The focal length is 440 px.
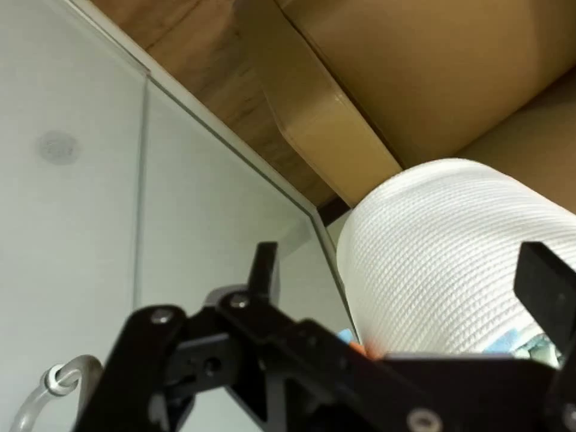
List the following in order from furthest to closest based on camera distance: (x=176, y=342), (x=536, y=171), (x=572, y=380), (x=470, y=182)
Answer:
(x=536, y=171) → (x=470, y=182) → (x=176, y=342) → (x=572, y=380)

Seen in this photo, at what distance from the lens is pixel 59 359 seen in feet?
1.645

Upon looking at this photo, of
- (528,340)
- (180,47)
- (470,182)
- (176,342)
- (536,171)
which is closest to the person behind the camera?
(176,342)

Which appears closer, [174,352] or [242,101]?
[174,352]

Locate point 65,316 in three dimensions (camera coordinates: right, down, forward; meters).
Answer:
(-0.259, 0.118, 0.534)

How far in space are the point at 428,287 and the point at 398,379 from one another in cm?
47.4

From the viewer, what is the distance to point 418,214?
2.037 feet

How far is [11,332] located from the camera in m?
0.475

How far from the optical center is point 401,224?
622 millimetres

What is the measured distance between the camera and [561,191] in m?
0.860

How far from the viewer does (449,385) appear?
0.086 meters

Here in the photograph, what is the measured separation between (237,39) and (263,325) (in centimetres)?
124.7

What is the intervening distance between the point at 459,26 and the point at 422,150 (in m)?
0.283

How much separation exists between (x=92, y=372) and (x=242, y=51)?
1029 mm

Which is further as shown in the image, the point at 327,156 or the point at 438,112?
the point at 438,112

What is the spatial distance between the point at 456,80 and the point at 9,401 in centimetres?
88.8

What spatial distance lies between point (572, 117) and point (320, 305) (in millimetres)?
737

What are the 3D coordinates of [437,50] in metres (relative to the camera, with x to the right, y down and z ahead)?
(0.291, -0.323, 0.838)

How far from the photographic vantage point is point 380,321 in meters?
0.572

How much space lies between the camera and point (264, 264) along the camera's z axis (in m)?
0.139

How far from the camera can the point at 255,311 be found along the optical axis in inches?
4.43

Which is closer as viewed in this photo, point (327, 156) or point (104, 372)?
point (104, 372)

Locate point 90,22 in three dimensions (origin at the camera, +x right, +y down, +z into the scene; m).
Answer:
(-0.463, -0.456, 1.073)
